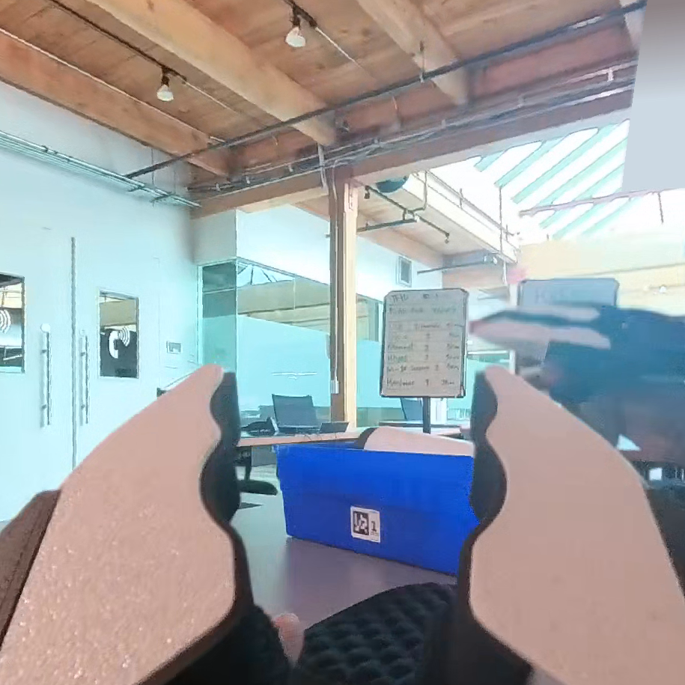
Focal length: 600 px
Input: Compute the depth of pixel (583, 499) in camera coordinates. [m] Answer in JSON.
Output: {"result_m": 0.085}
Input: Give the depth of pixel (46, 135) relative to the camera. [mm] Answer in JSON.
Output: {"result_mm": 5272}
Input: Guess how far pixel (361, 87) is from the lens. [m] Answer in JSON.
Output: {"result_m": 5.117}
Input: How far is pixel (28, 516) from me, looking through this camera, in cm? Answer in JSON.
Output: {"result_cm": 8.5}
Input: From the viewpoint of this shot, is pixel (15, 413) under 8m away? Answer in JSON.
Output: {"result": true}
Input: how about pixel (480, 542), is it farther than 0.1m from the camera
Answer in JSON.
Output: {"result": false}
